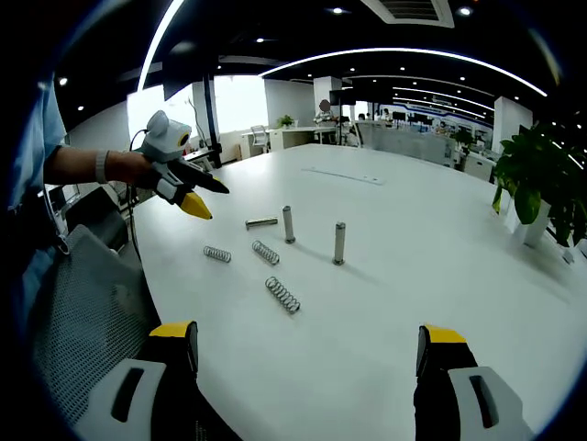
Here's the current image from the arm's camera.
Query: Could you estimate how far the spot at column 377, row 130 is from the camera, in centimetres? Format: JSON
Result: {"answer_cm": 100.2}
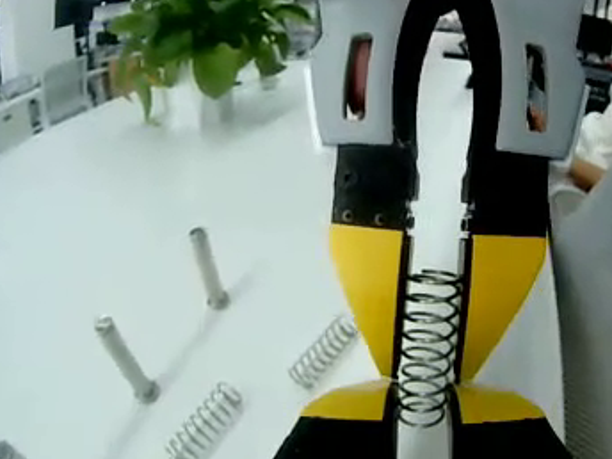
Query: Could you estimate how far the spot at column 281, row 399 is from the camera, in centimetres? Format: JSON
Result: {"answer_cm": 19.5}
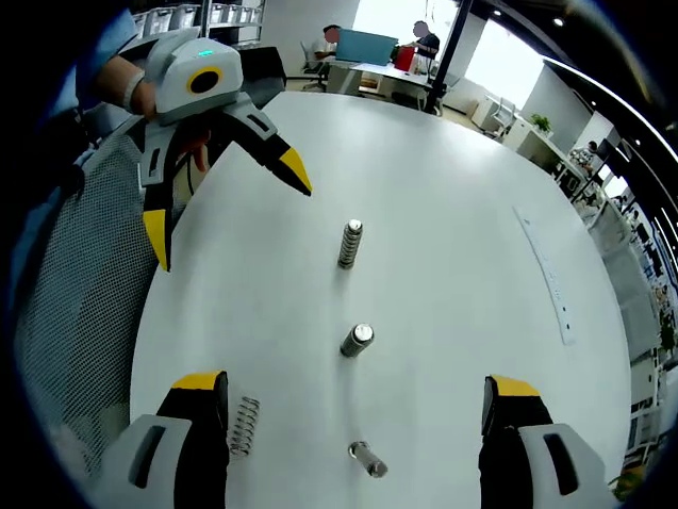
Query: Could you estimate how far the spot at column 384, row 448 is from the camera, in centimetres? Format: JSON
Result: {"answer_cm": 13.6}
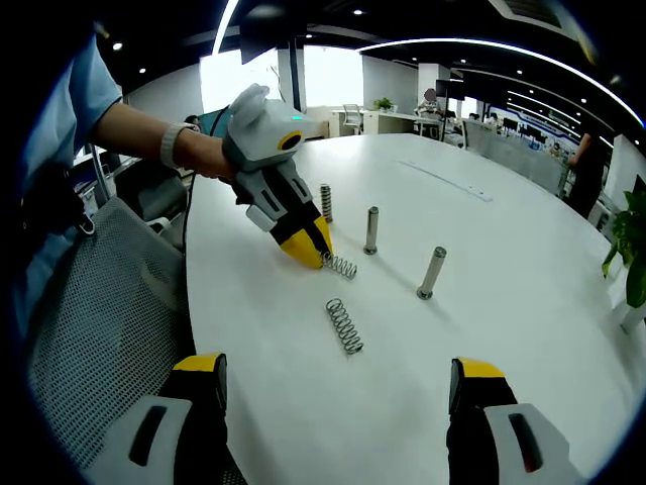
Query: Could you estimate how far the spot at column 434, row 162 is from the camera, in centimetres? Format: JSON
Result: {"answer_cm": 59.1}
